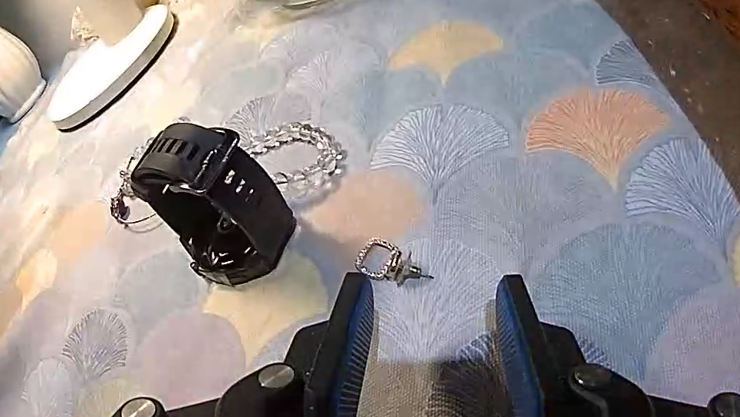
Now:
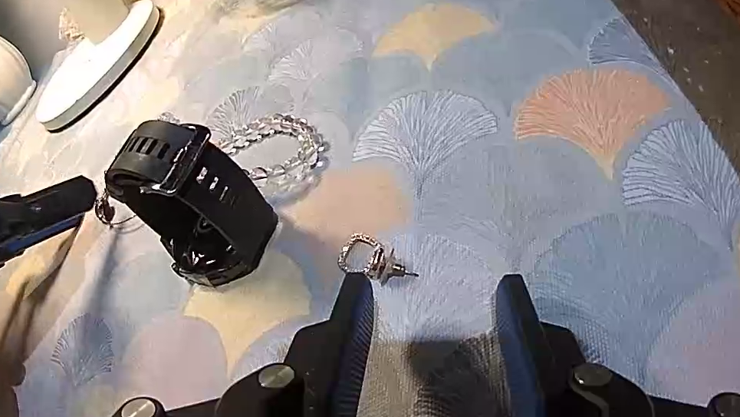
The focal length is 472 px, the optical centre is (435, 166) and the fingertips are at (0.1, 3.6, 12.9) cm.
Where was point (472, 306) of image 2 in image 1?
[483, 306]
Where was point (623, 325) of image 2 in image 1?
[624, 326]
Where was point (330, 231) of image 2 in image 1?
[347, 235]
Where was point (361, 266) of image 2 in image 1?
[375, 268]
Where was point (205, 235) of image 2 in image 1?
[226, 235]
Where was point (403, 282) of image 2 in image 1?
[419, 283]
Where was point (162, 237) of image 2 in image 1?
[181, 236]
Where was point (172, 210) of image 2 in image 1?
[193, 210]
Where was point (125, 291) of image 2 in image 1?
[140, 288]
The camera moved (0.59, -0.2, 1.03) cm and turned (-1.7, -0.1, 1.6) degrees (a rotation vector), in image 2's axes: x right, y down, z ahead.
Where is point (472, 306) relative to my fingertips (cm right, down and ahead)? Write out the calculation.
In image 1: (483, 306)
Lens distortion: small
Without the rotation = (483, 306) rotated by (1.7, 0.1, -1.6) degrees = (487, 290)
Shift in y = 290 − 306 = -16 px
Pixels from centre = 290 − 166 = 124 px
Depth = (focal length × move down − pixels from centre × move ahead) / shift = (472 × (-0.2) − 124 × 1.03) / (-16) = (-94.4 − 127.72) / (-16) = -222.12 / (-16) = 13.9 cm
Right of the camera = (x − centre x) × depth / focal length = (472 − 435) × 13.9 / 472 = 1.1 cm
Down from the camera = (y − centre y) × depth / focal length = (306 − 166) × 13.9 / 472 = 4.1 cm
Offset = (right, down, depth) − fingertips = (1.1, 4.1, 13.9) − (0.1, 3.6, 12.9) = (1.0, 0.5, 1.0) cm
Between the fingers? maybe
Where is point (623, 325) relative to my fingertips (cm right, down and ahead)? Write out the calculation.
In image 1: (624, 326)
Lens distortion: significant, but it mostly cancels in the depth
Without the rotation = (624, 326) rotated by (1.7, 0.1, -1.6) degrees = (627, 305)
Shift in y = 305 − 325 = -20 px
Pixels from centre = 305 − 166 = 139 px
Depth = (focal length × move down − pixels from centre × move ahead) / shift = (472 × (-0.2) − 139 × 1.03) / (-20) = (-94.4 − 143.17) / (-20) = -237.57 / (-20) = 11.9 cm
Right of the camera ≈ 5.2 cm
Down from the camera ≈ 4.4 cm
Offset = (right, down, depth) − fingertips = (5.2, 4.4, 11.9) − (0.1, 3.6, 12.9) = (5.1, 0.8, -1.0) cm
Between the fingers? no
